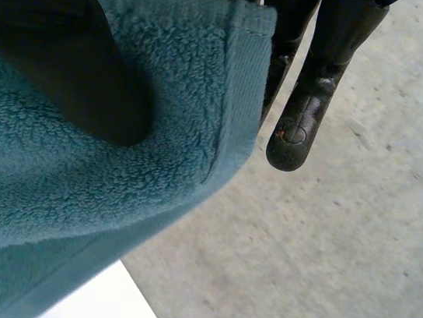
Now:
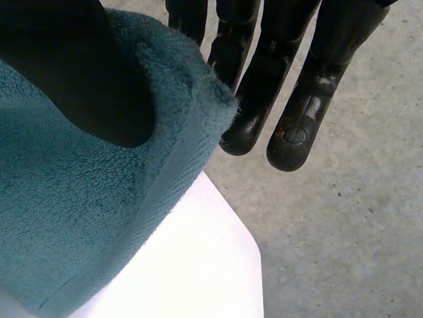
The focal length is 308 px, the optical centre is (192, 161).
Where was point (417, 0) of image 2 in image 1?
[365, 186]
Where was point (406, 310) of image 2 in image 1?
out of view
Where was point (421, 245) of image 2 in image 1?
out of view
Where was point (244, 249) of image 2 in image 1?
out of view
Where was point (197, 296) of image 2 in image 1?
out of view
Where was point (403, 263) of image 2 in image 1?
out of view
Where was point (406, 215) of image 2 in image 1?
out of view
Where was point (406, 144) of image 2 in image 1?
out of view
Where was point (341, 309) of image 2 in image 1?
out of view
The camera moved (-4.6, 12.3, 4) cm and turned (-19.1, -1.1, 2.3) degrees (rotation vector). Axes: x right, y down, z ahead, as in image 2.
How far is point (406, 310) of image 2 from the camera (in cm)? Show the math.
Match in image 1: out of view, so can't triangulate
Depth ≈ 68.3 cm
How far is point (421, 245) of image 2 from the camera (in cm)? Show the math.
Match in image 1: out of view, so can't triangulate
Depth ≈ 64.3 cm
